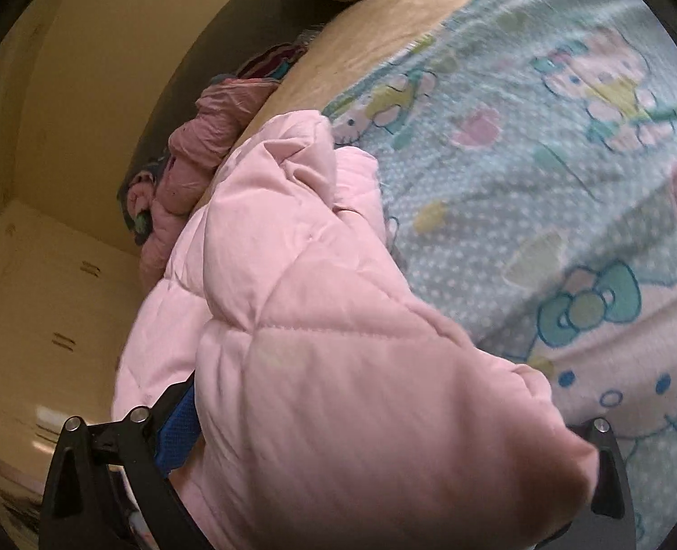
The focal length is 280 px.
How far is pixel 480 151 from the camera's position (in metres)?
0.145

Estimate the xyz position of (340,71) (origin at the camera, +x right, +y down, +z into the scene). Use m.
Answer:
(0.004, -0.388, 0.424)

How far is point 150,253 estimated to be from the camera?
1261mm

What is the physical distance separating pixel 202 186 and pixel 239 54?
34.91 inches

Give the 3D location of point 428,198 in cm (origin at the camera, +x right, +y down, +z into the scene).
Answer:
(5.7, -4.8, 16.4)

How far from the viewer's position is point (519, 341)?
9.6 cm

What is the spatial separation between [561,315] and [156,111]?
2134 mm

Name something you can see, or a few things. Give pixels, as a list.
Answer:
- comforter (340, 367)

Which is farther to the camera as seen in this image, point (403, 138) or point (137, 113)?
point (137, 113)

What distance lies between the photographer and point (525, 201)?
0.114 meters

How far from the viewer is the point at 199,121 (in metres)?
0.926

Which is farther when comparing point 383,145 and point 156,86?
point 156,86

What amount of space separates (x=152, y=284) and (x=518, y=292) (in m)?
1.682

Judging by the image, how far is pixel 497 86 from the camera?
14.4 cm

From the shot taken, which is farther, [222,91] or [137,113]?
[137,113]

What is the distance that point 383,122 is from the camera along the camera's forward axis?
0.742 ft

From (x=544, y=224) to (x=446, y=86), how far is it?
15.6 centimetres

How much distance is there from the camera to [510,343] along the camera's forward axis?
9.9 centimetres
